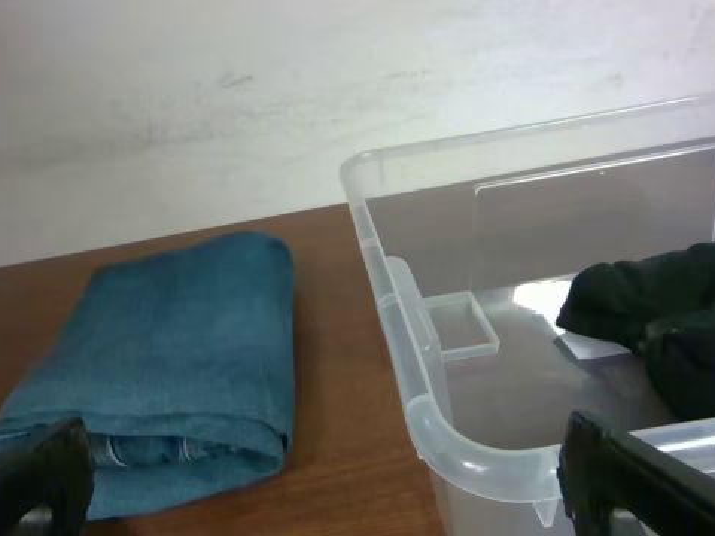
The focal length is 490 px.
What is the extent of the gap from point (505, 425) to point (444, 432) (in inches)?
6.98

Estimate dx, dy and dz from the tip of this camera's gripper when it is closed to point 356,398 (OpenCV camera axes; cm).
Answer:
(0.5, 5.6, 23.9)

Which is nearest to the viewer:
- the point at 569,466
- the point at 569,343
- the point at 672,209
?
the point at 569,466

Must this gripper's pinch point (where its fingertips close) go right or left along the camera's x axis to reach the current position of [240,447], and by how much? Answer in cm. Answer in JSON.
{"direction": "left", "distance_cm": 6.3}

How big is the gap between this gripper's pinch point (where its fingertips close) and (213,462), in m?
0.214

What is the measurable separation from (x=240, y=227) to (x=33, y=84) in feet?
0.916

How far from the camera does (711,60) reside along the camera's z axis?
0.604 metres

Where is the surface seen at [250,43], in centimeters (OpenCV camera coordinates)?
(-11.8, -24.8, 52.7)

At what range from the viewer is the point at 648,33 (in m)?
0.578

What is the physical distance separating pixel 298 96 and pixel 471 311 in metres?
0.329

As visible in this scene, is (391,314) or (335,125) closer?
(391,314)

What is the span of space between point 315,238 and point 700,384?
38.4cm

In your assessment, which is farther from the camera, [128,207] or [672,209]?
[128,207]

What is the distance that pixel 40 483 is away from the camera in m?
0.075

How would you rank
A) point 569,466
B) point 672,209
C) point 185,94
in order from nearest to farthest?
1. point 569,466
2. point 672,209
3. point 185,94

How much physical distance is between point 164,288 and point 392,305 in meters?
0.261

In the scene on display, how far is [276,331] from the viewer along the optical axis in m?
0.350

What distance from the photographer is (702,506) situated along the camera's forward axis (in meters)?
0.063

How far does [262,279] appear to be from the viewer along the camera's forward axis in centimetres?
39.4

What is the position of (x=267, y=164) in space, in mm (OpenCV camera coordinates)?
(-112, -128, 595)

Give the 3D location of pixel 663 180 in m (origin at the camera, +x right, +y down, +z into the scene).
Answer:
(0.236, -0.067, 0.384)

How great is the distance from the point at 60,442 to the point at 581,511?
95 millimetres

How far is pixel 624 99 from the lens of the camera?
0.614m

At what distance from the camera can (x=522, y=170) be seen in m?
0.368

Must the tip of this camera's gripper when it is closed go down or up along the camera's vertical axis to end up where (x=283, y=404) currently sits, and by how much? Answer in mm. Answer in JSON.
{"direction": "down", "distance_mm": 50}

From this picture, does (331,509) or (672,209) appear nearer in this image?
(331,509)

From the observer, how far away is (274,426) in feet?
0.907
